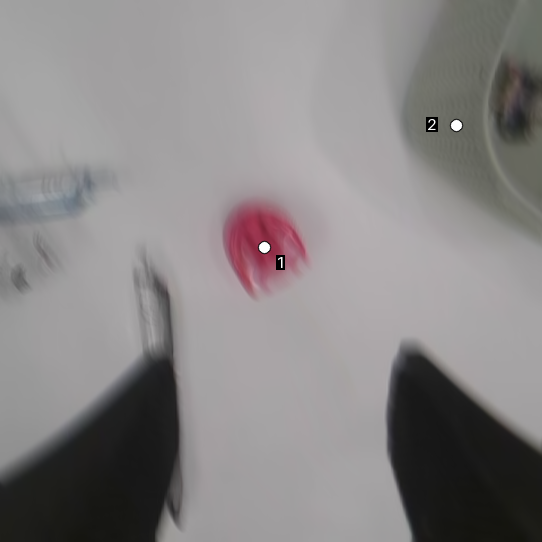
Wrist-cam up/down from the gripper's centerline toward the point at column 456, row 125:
Up.
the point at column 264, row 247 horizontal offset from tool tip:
0.6 centimetres left.
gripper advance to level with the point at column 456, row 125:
12.8 centimetres.
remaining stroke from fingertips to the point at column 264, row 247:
15.3 centimetres.
